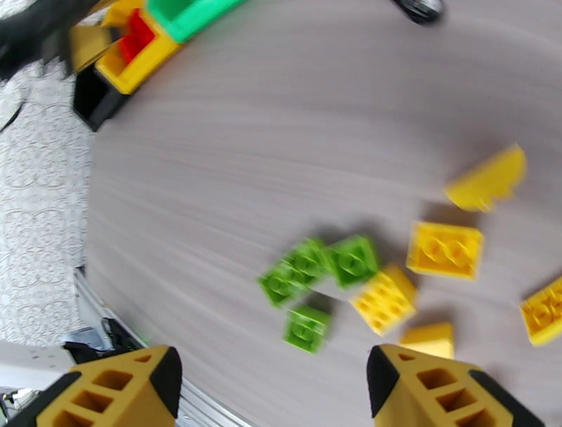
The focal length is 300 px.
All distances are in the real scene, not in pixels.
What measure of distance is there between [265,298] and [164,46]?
1.020ft

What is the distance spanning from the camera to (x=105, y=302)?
474mm

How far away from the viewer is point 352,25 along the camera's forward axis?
0.21m

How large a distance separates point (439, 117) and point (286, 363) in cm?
25.4

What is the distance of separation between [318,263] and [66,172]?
0.58 m

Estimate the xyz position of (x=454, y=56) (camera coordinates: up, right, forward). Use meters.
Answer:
(0.124, 0.135, 0.171)

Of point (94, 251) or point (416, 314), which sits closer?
point (416, 314)

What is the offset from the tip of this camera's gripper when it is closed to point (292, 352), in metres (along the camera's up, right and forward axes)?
(-0.079, 0.010, 0.170)

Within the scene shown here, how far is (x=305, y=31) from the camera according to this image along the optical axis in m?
0.24

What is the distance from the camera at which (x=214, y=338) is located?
31.3 cm

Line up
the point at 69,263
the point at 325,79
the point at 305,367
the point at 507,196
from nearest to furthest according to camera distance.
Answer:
the point at 507,196 → the point at 325,79 → the point at 305,367 → the point at 69,263

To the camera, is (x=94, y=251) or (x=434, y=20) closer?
(x=434, y=20)

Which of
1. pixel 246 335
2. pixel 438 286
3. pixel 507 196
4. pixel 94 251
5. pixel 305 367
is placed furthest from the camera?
pixel 94 251

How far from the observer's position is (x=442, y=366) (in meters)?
0.07

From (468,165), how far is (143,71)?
37.8cm

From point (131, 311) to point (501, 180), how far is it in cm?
49.4

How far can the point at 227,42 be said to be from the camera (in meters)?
0.29

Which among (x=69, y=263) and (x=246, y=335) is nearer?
(x=246, y=335)

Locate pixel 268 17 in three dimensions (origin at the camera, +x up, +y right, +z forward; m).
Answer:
(0.209, -0.012, 0.257)

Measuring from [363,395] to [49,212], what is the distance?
25.77 inches

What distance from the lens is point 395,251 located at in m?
0.21

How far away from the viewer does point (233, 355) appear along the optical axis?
0.30 meters

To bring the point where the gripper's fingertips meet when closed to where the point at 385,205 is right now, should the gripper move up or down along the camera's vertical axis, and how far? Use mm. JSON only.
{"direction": "up", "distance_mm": 57}

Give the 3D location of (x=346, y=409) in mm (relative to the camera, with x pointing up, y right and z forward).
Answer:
(-183, 64, 231)

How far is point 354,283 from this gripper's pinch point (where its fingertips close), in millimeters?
125

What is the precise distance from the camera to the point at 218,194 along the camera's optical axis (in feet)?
0.98

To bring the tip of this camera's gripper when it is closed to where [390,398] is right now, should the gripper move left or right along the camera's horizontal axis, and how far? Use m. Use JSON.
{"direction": "right", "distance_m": 0.030}
